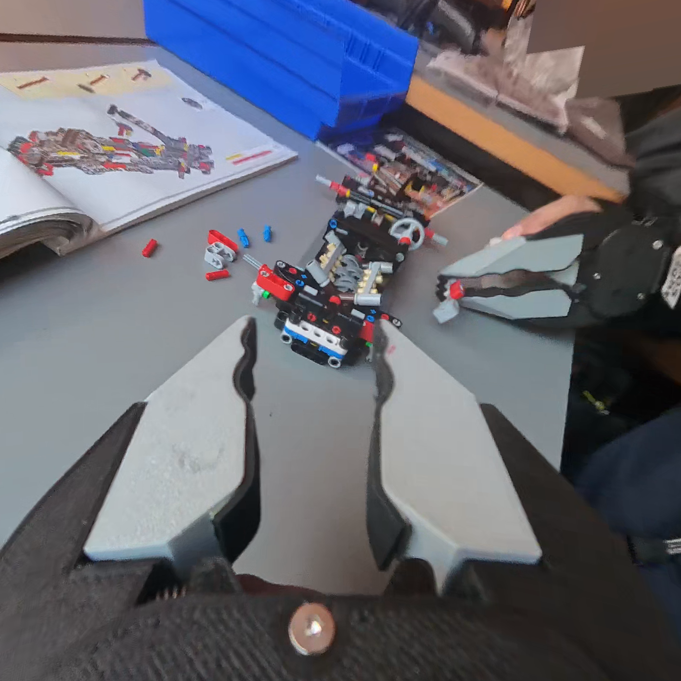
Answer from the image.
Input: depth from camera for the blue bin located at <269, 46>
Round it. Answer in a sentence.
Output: The estimated depth of the blue bin located at <269, 46> from the camera is 0.42 metres.
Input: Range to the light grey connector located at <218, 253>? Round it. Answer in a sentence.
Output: The depth of the light grey connector located at <218, 253> is 0.26 metres.
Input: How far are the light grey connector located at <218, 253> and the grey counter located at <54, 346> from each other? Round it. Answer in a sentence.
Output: Going straight from the light grey connector located at <218, 253> to the grey counter located at <54, 346> covers 0.11 metres.
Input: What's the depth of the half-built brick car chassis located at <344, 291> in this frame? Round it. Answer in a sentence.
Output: The image puts the half-built brick car chassis located at <344, 291> at a depth of 0.24 metres.
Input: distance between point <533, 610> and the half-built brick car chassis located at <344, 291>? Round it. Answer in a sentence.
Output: The distance separating point <533, 610> and the half-built brick car chassis located at <344, 291> is roughly 0.20 metres.
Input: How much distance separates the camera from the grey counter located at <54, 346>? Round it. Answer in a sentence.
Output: The grey counter located at <54, 346> sits 0.18 metres from the camera.
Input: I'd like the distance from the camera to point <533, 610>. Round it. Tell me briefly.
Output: Point <533, 610> lies at roughly 0.06 metres from the camera.
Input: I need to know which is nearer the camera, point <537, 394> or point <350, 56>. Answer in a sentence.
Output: Point <537, 394> and point <350, 56> differ in depth, and the closer of them is point <537, 394>.
